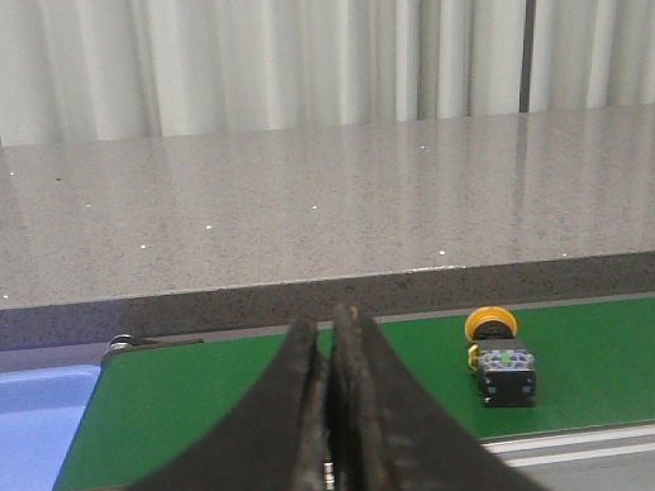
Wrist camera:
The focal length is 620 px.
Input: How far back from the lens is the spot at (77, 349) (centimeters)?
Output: Roughly 56.1 centimeters.
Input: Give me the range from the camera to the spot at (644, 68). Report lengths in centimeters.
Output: Roughly 117.6 centimeters.
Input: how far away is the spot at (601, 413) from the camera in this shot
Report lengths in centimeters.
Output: Roughly 40.8 centimeters.
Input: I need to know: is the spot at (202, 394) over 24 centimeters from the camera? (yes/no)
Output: Yes.
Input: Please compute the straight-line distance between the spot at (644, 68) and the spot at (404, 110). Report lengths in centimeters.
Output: Roughly 46.7 centimeters.
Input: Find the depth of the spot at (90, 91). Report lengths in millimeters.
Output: Roughly 1097 millimeters.
